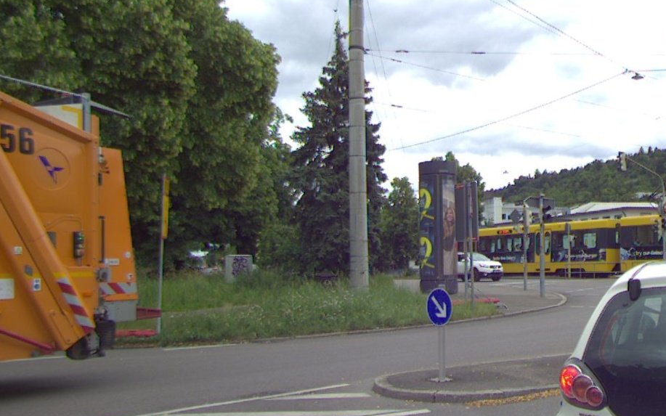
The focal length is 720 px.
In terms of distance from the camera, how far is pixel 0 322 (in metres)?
8.42

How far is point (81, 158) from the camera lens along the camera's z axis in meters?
9.26

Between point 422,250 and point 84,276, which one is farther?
point 422,250

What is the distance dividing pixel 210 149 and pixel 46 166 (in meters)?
10.7

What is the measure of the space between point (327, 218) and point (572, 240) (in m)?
18.0

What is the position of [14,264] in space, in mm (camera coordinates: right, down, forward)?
(-3394, 610, 8589)

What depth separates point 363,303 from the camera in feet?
60.5

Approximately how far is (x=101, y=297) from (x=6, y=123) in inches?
84.4

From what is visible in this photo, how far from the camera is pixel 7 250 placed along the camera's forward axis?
28.0ft

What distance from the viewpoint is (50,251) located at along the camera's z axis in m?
8.78

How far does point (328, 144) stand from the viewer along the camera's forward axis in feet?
114

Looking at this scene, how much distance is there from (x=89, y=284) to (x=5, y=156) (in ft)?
5.45

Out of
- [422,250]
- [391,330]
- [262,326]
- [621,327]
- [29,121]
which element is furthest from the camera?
[422,250]

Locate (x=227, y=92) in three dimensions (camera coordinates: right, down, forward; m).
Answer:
(-2.61, -2.85, 19.45)

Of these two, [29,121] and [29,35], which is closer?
[29,121]

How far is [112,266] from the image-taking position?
371 inches

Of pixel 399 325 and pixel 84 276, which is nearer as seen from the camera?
pixel 84 276

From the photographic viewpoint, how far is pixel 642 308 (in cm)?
345

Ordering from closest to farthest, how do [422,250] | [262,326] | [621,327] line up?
[621,327] → [262,326] → [422,250]

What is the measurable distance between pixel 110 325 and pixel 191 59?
27.6 ft

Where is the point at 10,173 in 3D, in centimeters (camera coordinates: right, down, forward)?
(-337, -34, 848)

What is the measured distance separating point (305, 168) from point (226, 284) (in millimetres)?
5910

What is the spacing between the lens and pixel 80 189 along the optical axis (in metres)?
9.21
